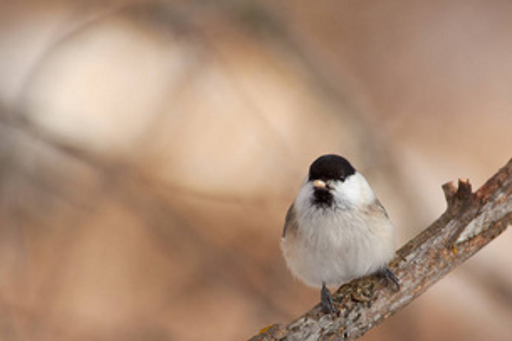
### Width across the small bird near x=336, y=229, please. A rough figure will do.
That'd be about 5 cm.

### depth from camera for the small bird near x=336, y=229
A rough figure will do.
53 cm, roughly.

